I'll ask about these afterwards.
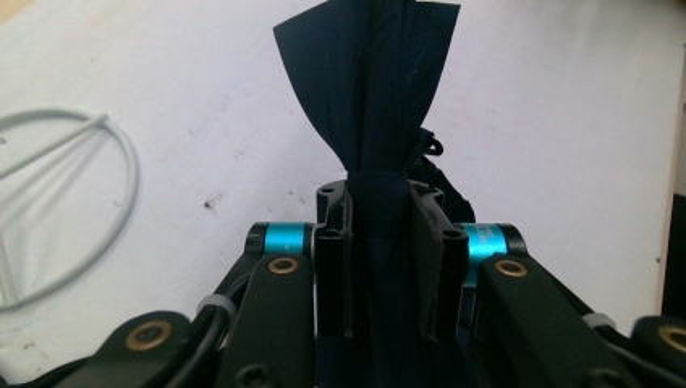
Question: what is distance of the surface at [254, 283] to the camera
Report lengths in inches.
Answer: ~2.6 inches

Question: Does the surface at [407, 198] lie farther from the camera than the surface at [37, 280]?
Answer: no

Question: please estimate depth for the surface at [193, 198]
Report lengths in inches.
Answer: ~8.7 inches

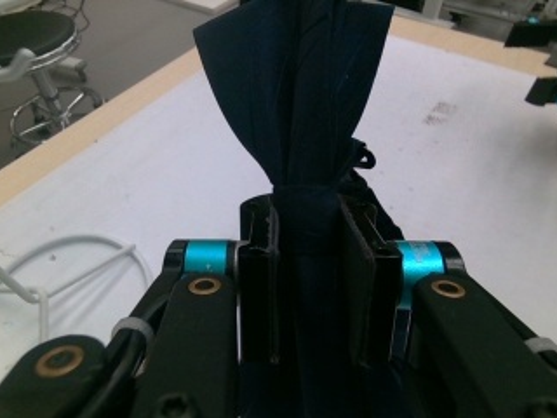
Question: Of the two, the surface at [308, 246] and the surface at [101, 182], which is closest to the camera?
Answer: the surface at [308, 246]

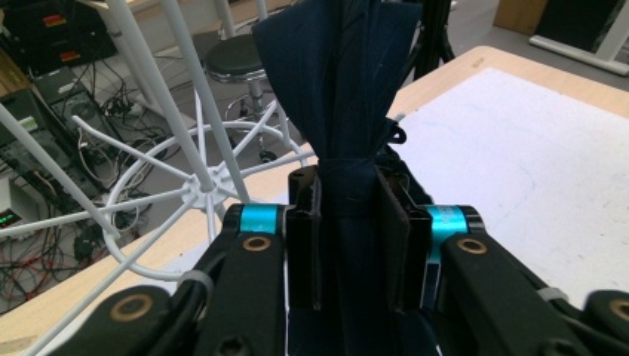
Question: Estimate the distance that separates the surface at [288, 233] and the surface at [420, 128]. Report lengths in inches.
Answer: ~17.4 inches

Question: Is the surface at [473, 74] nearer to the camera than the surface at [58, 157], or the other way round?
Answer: the surface at [473, 74]

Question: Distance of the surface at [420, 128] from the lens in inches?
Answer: ~19.0 inches

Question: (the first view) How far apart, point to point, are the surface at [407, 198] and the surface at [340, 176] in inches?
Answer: ~5.2 inches

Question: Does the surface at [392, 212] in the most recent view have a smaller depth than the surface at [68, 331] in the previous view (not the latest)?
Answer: yes

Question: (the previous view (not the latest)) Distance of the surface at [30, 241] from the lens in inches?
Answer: ~12.8 inches

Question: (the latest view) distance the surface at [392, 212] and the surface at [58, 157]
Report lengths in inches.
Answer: ~58.0 inches

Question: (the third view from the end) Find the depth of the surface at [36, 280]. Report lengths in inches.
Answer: ~7.8 inches

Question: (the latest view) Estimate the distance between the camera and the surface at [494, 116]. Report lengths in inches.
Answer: ~19.1 inches

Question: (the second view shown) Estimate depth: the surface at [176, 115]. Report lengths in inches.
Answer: ~17.1 inches

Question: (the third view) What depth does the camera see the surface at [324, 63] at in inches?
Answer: ~3.7 inches

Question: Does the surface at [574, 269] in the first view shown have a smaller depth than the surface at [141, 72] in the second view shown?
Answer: yes

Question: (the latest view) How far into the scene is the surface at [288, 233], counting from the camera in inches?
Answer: ~3.2 inches

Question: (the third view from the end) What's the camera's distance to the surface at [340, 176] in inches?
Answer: ~9.0 inches

